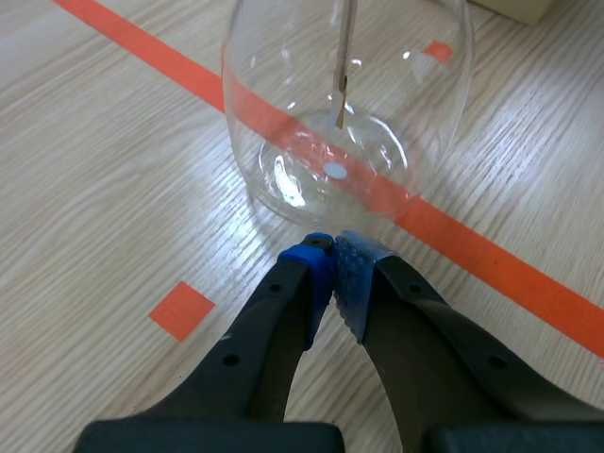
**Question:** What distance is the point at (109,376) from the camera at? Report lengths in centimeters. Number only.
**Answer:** 14.4

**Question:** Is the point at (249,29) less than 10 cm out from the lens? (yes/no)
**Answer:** No.

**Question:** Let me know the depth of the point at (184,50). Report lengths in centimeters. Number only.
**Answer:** 23.7

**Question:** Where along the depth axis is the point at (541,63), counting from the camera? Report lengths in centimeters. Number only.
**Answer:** 22.4

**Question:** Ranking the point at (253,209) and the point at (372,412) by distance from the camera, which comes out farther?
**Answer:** point at (253,209)

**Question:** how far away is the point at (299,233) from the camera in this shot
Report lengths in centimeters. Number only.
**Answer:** 17.2

